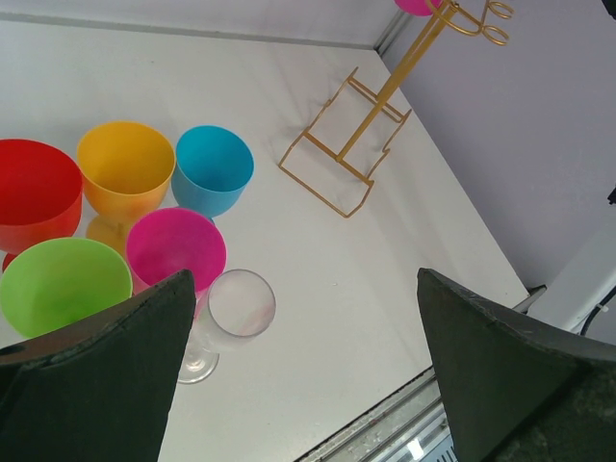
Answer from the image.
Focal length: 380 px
If the blue bowl at x=215, y=168 gets towed away from the middle of the image, which side goes first, left or right?
Answer: left
Which thirds line would the blue bowl at x=215, y=168 have to cross the centre of the frame to reach: right or left?
Answer: right
